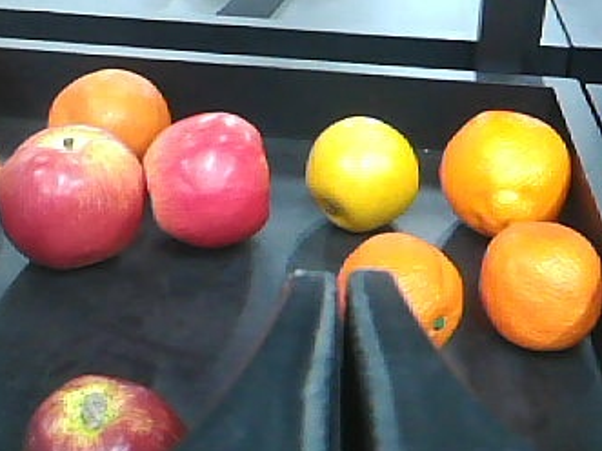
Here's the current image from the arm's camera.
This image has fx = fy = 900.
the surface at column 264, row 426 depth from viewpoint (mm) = 83
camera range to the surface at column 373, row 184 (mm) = 633
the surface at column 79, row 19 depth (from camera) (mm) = 896
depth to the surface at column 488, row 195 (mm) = 628
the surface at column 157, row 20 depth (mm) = 887
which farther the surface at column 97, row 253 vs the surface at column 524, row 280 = surface at column 97, row 253
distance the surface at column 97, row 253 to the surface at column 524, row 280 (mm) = 274
